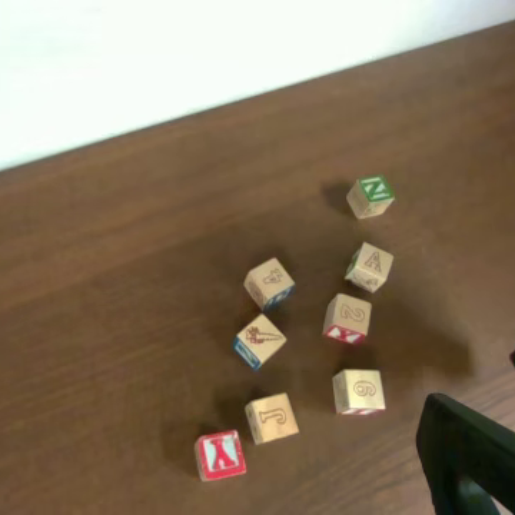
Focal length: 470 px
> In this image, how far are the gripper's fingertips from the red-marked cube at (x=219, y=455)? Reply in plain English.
From the fingertips, the distance to the red-marked cube at (x=219, y=455) comes to 26.8 cm.
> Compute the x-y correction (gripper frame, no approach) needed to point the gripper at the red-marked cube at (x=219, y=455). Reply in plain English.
Aligning the claw with the red-marked cube at (x=219, y=455) in the gripper's frame takes 1.9 cm right and 20.7 cm down.
